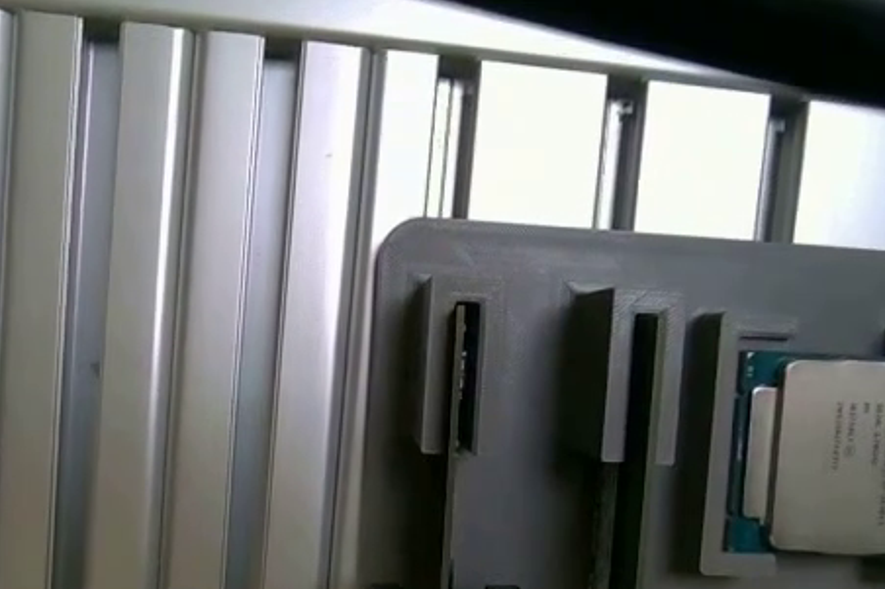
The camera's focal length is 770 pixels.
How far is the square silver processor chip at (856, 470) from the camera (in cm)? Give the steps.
Actual size ≈ 4.2 cm
Edge pixels: (850, 555), (865, 363)
Size in the image = sqrt((865 - 850)^2 + (555 - 363)^2) = 193 px
Depth = focal length * actual size / size in the image = 770 * 4.2 / 193 = 16.8 cm
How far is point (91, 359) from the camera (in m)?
0.179
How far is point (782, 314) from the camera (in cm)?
17.8
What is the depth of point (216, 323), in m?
0.178
